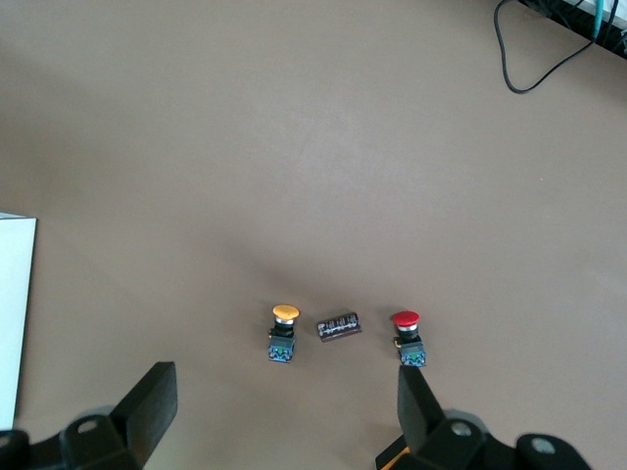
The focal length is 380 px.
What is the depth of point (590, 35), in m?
0.530
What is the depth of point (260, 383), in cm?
59.8
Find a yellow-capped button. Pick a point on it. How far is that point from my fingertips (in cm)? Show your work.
Where the fingertips would meet: pixel (291, 374), depth ≈ 16.4 cm
Yellow-capped button: pixel (284, 312), depth ≈ 55.4 cm
Forward = object depth - fingertip depth = 55.4 - 16.4 = 39.0 cm
Right of the fingertips ≈ -3.5 cm
Down from the fingertips ≈ 5.2 cm
Straight-line distance = √(forward² + right² + down²) = √(39.0² + (-3.5)² + 5.2²) = 39.5 cm
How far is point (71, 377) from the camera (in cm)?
60.5
